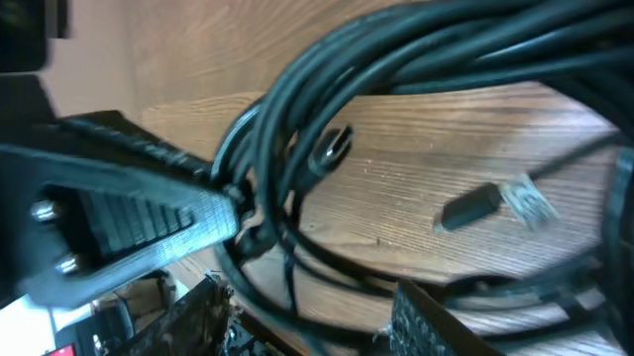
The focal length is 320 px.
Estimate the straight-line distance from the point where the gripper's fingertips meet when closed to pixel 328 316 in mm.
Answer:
329

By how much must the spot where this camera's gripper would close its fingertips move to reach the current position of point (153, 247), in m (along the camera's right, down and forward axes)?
(-0.055, -0.010, 0.014)

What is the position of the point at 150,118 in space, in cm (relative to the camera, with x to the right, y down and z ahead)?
(-39.1, -13.9, 76.2)

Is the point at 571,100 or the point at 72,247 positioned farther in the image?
the point at 571,100

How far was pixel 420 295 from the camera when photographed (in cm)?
8.0

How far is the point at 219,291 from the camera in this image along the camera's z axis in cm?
8.3

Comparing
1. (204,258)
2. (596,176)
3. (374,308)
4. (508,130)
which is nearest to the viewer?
(596,176)

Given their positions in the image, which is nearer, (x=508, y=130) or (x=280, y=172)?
(x=280, y=172)

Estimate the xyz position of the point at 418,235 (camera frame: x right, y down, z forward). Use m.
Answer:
(0.092, 0.053, 0.284)

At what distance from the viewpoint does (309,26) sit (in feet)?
1.106

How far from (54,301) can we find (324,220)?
277 mm

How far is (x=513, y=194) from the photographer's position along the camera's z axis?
22.3 cm

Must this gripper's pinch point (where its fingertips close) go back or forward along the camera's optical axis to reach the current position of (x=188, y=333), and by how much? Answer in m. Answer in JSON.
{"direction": "back", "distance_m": 0.031}

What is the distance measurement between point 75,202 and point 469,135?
239 mm

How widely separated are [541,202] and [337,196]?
0.186 metres

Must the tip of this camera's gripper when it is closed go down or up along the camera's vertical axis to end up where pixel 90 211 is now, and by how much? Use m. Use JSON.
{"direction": "up", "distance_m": 0.023}

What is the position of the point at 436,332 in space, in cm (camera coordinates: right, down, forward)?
(2.5, 3.2, 6.4)

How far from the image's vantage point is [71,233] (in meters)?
0.109

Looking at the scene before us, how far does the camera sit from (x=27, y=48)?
0.387ft

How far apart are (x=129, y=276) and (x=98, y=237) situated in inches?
0.68

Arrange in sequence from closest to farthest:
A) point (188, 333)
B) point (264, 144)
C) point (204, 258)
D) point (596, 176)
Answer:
1. point (188, 333)
2. point (264, 144)
3. point (596, 176)
4. point (204, 258)

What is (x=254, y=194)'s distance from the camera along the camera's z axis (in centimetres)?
11.1

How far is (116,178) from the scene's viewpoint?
0.101 metres

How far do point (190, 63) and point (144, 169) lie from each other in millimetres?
519

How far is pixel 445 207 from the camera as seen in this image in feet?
0.856

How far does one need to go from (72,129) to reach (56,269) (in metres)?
0.051

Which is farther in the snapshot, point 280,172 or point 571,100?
point 571,100
